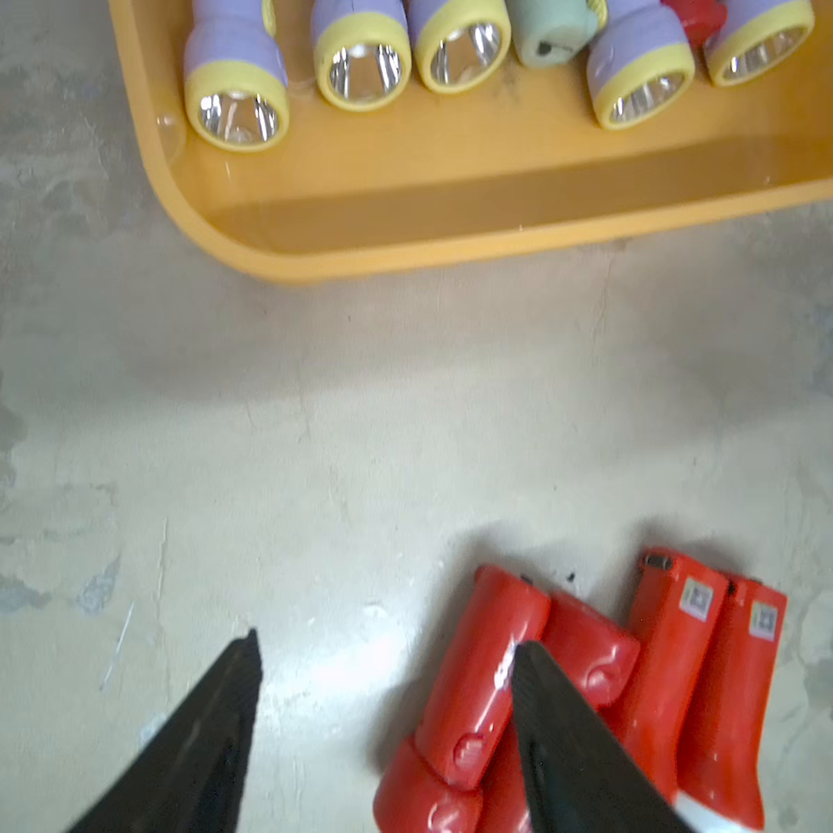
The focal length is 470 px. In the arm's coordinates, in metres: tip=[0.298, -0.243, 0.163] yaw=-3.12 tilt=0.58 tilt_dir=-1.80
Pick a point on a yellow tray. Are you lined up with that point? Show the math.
Yellow tray: pixel (492, 171)
Where the gripper would land: (348, 538)
Error right in the picture ~ 0.077 m
Error up in the picture ~ 0.180 m
Picture right, in the arm's axes = (cos(yaw), sin(yaw)) = (cos(-3.12), sin(-3.12)) = (-1.000, -0.022)
Picture up, in the arm's axes = (-sin(yaw), cos(yaw)) = (0.022, -1.000)
Move = error right * picture right + error up * picture up = 0.077 * (-1.000, -0.022) + 0.180 * (0.022, -1.000) = (-0.073, -0.182) m
Goal = tip + move = (0.298, -0.243) + (-0.073, -0.182) = (0.225, -0.425) m
Length of the move = sqrt((-0.073)**2 + (-0.182)**2) = 0.196 m
Lined up (within 0.02 m)? 0.196 >= 0.02, so no
